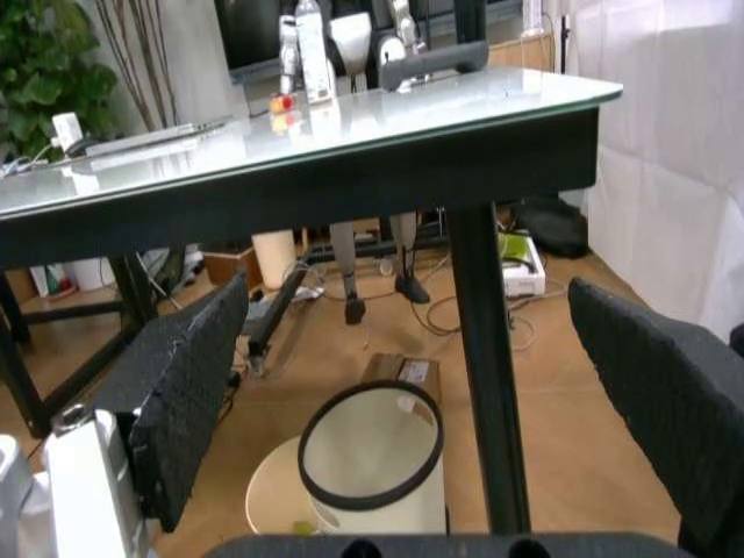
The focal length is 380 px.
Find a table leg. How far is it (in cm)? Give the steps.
Location: (477, 266)
Endpoints: (469, 373), (511, 367)
Apparent span = √((511 − 469)² + (373 − 367)²) = 42 px
Actual span ≈ 4.2 cm
Depth = focal length × actual span / apparent span = 380 × 4.2 / 42 = 38.0 cm
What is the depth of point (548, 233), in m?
1.88
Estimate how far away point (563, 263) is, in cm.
183.1
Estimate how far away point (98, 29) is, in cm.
256.2
